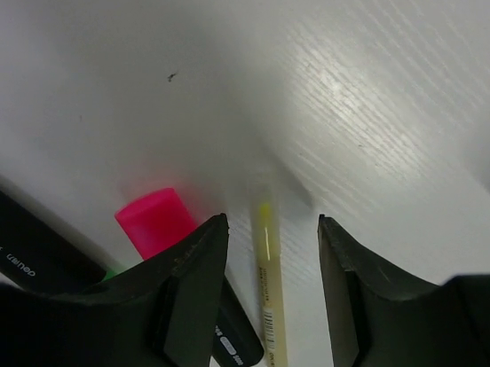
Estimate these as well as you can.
> If the thin pale-yellow plastic stick @ 270,321 were pushed straight toward the pink cap @ 156,222, which way would it move from the camera's view, right or left?
1) left 2) right
1
> If the photo were cut along a vertical line running between the thin pale-yellow plastic stick @ 270,321 and the pink cap @ 156,222, which piece would hold the pink cap @ 156,222, the right or left one?
1) right 2) left
2
